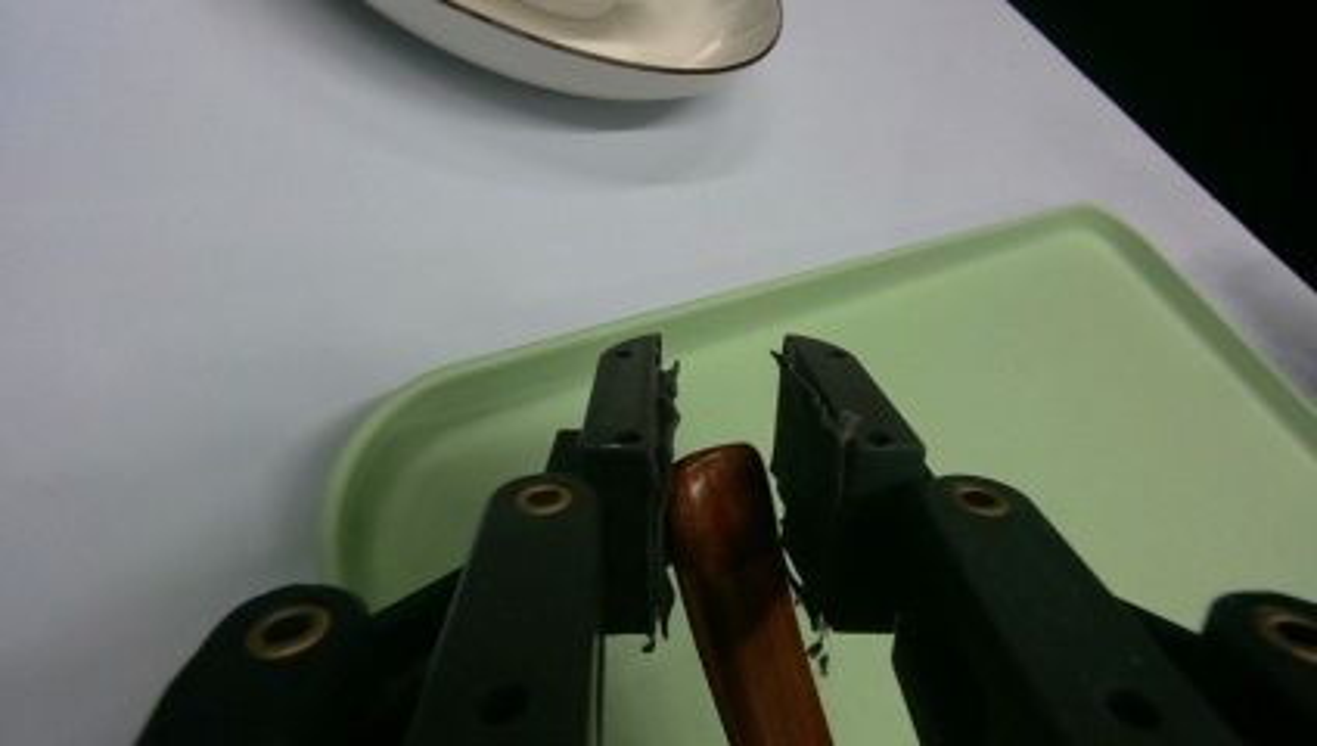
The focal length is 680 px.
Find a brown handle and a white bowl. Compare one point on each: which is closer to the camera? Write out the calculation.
Brown handle: at (719, 517), depth ≈ 8.5 cm
White bowl: at (666, 48), depth ≈ 23.6 cm
Compare the depths: 8.5 < 23.6
Closer to the camera: brown handle
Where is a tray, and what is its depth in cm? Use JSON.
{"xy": [1076, 383], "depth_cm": 24.9}
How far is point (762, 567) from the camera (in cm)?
8.7
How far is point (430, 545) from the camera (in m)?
0.121
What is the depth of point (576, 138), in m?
0.208
